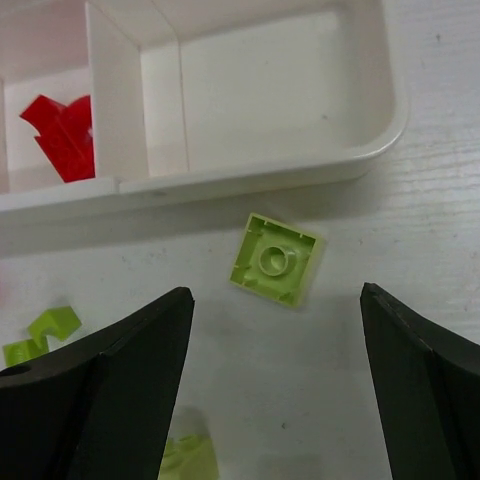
As the camera sees it, are both 'the gripper isn't left of the small lime brick near 58,322' and 'the small lime brick near 58,322 isn't right of the gripper' true? Answer in JSON.
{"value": "yes"}

In a top-to-bottom list of what's in the photo, would the red lego near 64,127 be placed after the small lime brick near 58,322? Answer in JSON.
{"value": "no"}

